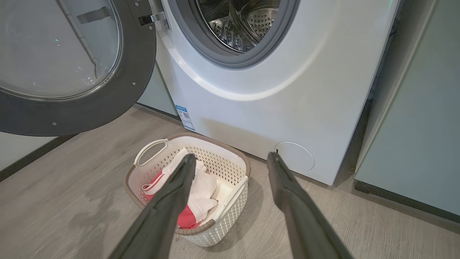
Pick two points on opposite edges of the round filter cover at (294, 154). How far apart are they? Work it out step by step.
True size ≈ 10.8 cm
Edges: (284, 141), (308, 171)
Size in pixels = √((308 − 284)² + (171 − 141)²) = 38 px
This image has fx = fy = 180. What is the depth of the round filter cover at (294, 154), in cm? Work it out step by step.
Distance from the camera = focal length × true size / size in pixels = 180 × 10.8 / 38 = 51.2 cm
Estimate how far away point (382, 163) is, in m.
0.35
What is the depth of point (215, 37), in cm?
50.8
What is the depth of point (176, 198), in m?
0.07
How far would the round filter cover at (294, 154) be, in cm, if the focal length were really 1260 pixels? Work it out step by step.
Distance from the camera = focal length × true size / size in pixels = 1260 × 10.8 / 38 = 358.1 cm
